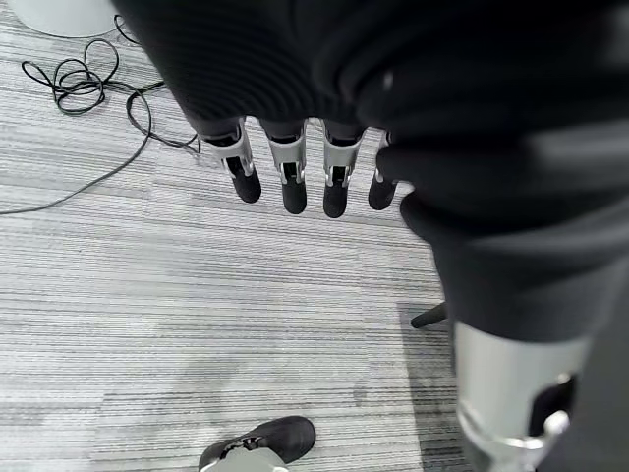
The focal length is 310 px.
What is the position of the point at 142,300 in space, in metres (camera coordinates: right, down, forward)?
(-0.310, 0.078, 0.520)

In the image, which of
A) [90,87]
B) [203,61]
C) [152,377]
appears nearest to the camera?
[203,61]

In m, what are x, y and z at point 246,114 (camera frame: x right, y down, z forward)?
(-0.019, -0.035, 0.076)

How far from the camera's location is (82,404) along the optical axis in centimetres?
44.4

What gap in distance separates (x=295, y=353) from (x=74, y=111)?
681 mm

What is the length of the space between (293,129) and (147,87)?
808mm

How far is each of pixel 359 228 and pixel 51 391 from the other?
23.80 inches

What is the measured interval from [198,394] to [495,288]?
527 millimetres

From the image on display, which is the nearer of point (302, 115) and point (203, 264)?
point (302, 115)

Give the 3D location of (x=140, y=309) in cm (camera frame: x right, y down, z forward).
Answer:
(-31.0, 9.2, 51.4)

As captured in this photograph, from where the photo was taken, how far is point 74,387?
1.477ft

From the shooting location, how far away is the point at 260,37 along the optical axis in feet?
0.182

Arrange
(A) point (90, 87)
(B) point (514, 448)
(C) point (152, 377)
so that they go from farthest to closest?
(A) point (90, 87), (C) point (152, 377), (B) point (514, 448)

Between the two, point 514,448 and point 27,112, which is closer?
point 514,448

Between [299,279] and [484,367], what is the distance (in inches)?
20.90

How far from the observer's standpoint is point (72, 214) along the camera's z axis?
55.2 centimetres

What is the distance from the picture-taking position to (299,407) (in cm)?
51.3

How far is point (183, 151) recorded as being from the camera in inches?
26.05

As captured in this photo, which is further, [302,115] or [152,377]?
[152,377]

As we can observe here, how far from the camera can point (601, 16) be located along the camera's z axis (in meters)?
0.038

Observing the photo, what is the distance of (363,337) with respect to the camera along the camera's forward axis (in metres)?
0.589

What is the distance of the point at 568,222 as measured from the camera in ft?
0.182

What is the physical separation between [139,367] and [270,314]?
0.222 metres
